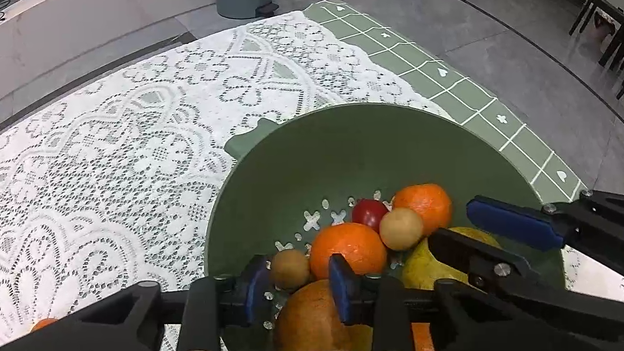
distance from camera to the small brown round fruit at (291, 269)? 19.6 centimeters.
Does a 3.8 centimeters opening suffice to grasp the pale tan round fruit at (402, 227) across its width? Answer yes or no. Yes.
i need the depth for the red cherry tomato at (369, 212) 22.5 centimeters.
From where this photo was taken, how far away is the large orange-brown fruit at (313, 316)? 15.3 centimeters.
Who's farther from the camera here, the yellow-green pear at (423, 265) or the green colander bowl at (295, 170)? The green colander bowl.
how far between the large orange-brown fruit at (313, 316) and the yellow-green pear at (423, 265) 7.2 centimeters.
